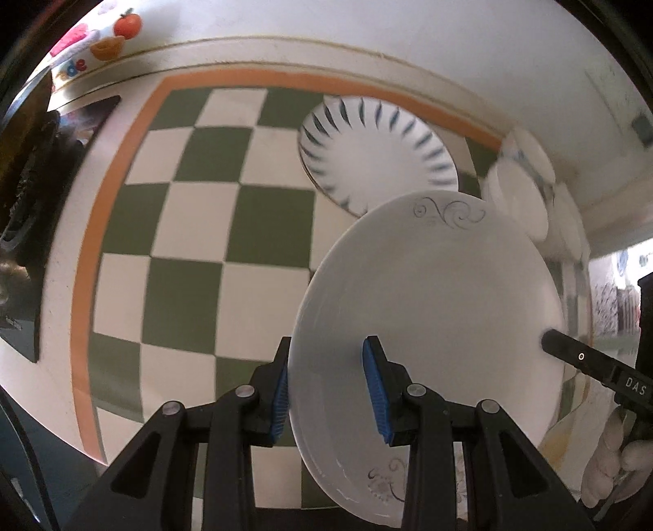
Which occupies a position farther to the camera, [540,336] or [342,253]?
[540,336]

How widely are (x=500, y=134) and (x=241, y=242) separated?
50.8 centimetres

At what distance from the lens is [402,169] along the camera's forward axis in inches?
10.46

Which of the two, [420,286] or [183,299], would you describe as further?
[183,299]

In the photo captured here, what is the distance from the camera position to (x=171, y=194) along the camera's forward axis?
0.208 meters

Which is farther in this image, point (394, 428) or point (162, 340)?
point (162, 340)

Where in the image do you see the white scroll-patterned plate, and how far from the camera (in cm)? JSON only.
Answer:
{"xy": [429, 327], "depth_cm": 14.1}

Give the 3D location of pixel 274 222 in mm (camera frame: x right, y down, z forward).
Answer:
(-51, -50, 223)

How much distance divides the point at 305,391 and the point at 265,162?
222mm

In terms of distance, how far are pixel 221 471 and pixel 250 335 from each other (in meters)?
0.161

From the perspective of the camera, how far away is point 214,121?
0.233m

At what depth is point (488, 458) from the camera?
0.043 meters

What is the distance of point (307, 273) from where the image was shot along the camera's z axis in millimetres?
219

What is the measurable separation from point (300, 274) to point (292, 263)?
0.012 metres

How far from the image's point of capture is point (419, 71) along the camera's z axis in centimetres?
27.4

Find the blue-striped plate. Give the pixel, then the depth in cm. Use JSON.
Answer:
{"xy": [380, 159], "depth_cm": 26.2}

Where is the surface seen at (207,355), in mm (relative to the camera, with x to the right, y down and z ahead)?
(-102, 66, 187)

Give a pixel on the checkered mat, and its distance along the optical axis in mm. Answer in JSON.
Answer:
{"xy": [196, 213], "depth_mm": 210}

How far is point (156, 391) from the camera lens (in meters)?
0.169

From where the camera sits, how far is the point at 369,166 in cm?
25.7
